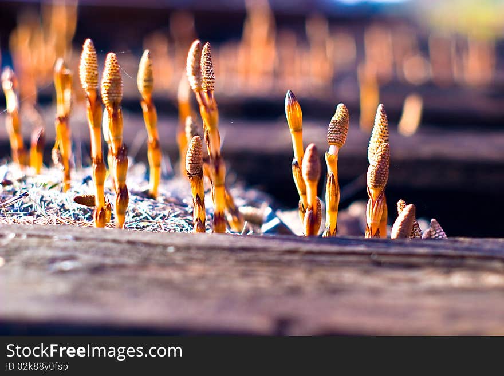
From the viewpoint of this photo, the cluster of shoots at (212, 134) is 427 millimeters away.
The nearer to the camera, of the textured cone at (378, 133) and pixel (223, 286), is pixel (223, 286).
From the lens, pixel (65, 82) is about 503 millimeters away.
Pixel (181, 297) lies at roughly 331 millimeters from the camera.
The distance between the lens and pixel (260, 261) is 363 millimeters.
